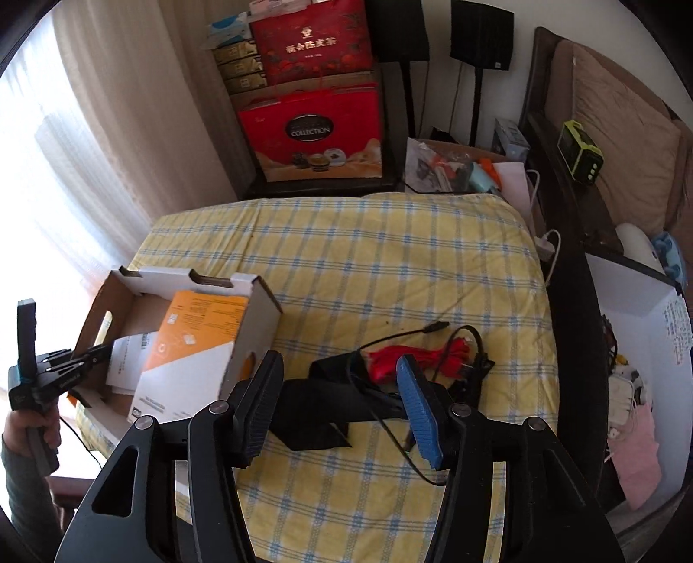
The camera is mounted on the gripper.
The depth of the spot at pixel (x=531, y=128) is 576 mm.
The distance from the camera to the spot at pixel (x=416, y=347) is 210 mm.
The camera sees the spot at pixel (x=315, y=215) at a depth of 334 mm.
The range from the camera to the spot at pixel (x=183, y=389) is 177 mm.
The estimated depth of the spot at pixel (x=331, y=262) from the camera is 291 mm.
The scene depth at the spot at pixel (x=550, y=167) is 447 mm.
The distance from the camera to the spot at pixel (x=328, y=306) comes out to 261 mm.
